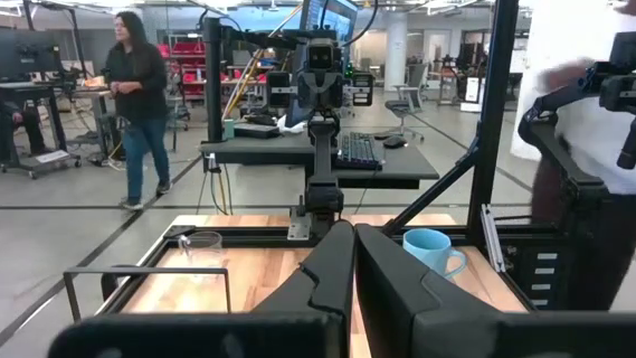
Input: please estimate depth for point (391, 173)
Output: about 4.5 feet
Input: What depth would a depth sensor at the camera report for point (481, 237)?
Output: about 2.8 feet
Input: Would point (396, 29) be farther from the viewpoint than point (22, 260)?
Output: yes
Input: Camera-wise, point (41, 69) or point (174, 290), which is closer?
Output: point (174, 290)
